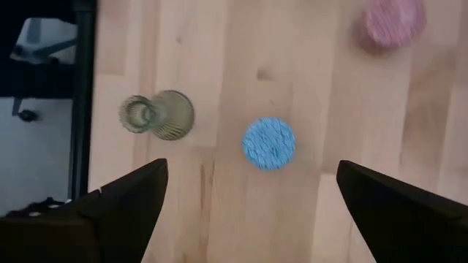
gripper opening for the round blue holder (millimeters) = 60
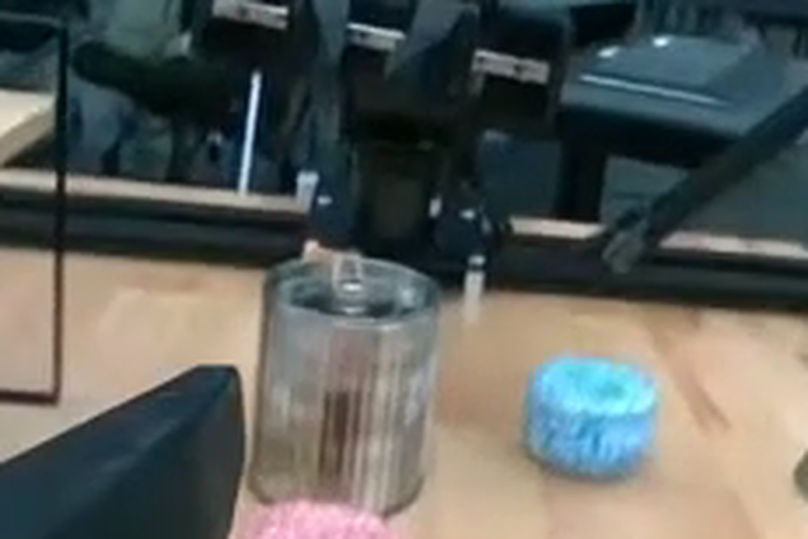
gripper opening for the blue patterned holder (millimeters) = 60
